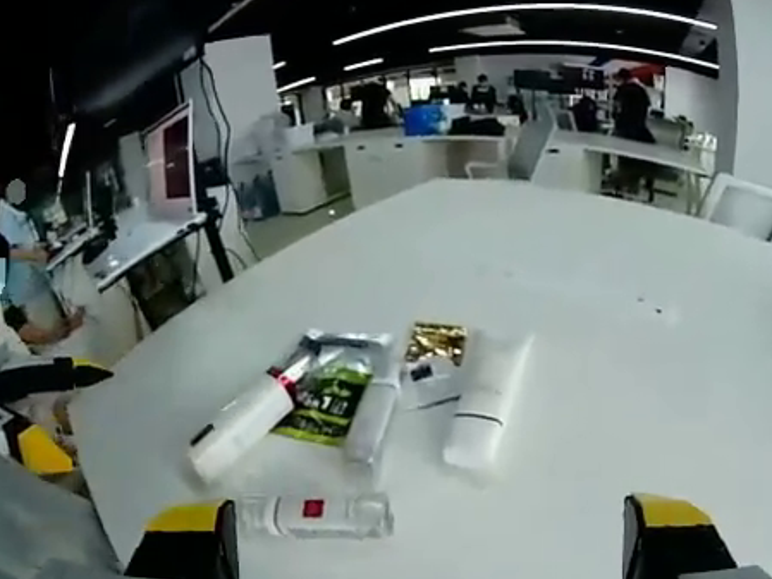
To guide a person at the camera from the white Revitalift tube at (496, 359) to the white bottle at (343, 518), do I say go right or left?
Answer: Left.
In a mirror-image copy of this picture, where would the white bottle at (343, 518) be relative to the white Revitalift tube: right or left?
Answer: Right.
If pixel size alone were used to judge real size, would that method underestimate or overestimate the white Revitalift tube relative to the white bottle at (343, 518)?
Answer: Underestimate.
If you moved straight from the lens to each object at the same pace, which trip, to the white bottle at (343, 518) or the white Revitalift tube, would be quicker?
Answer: The white bottle.
